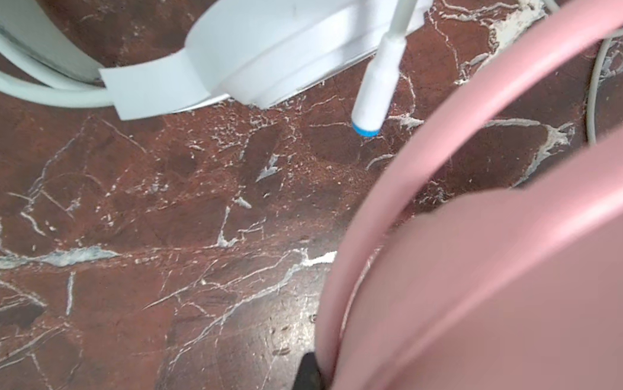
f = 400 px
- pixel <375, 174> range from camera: 22cm
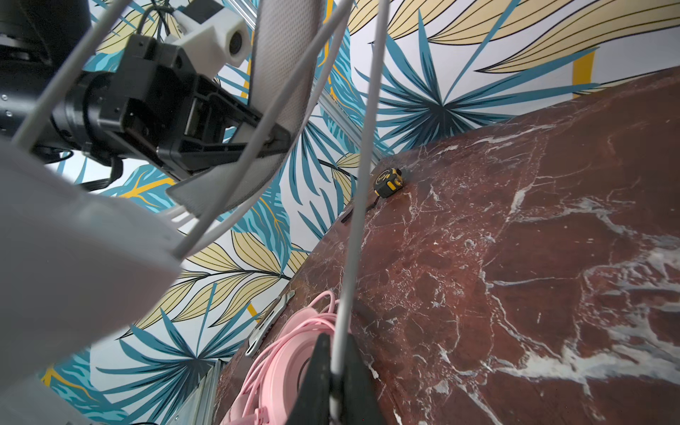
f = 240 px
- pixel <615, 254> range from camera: 18cm
